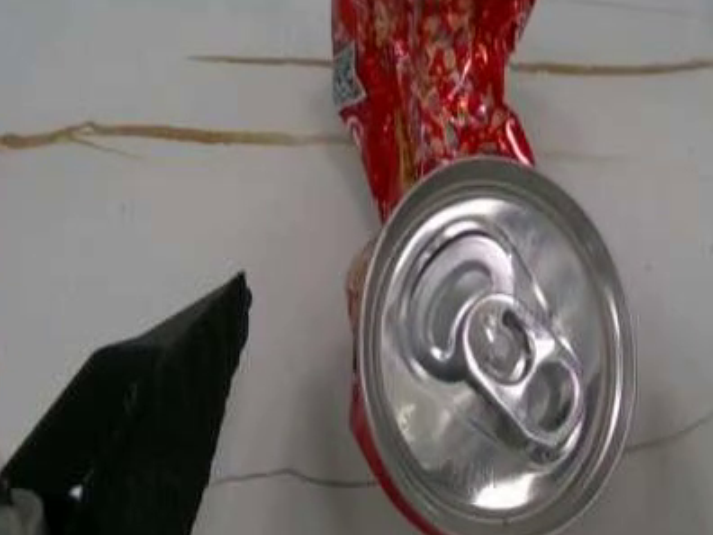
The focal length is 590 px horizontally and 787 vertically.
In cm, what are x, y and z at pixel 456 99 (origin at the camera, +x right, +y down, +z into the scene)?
(2.4, -3.0, 13.8)

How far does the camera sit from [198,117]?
185 millimetres

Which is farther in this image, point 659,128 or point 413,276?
point 659,128

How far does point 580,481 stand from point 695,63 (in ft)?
0.452

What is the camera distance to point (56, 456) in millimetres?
77

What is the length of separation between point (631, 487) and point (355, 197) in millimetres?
91

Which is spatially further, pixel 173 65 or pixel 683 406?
pixel 173 65

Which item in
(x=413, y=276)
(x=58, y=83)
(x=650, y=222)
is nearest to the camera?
(x=413, y=276)

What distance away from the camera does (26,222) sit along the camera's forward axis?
0.168m

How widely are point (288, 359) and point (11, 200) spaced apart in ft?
0.295

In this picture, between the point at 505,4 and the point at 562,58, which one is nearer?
the point at 505,4

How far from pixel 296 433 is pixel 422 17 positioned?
3.07 inches

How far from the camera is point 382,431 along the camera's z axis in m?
0.104

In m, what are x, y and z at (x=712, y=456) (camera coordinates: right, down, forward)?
(0.079, 0.031, 0.118)

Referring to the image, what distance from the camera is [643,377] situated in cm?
12.9

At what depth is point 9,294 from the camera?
156mm

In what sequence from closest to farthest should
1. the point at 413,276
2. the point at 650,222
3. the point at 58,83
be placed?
1. the point at 413,276
2. the point at 650,222
3. the point at 58,83

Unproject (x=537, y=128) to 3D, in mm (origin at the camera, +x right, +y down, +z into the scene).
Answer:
(56, -32, 174)

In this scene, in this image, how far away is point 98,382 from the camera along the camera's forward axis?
3.45 inches

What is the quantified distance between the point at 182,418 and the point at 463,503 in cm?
4.9

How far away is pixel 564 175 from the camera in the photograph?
0.535 ft

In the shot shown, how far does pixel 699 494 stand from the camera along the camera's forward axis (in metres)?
0.114
